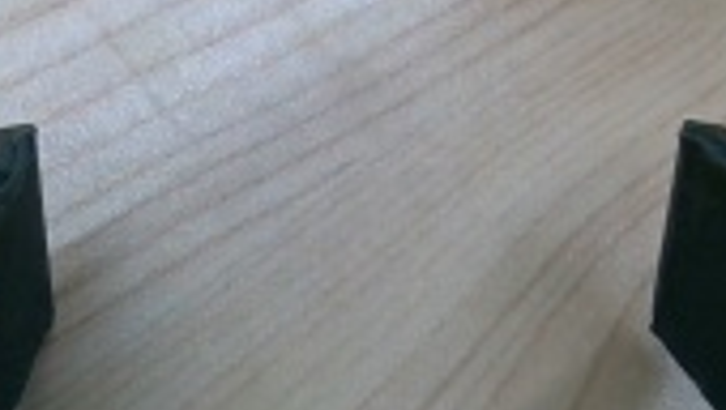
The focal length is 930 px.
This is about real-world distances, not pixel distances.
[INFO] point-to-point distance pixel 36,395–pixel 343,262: 4cm
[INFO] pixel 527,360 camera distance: 11cm
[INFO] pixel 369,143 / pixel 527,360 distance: 3cm
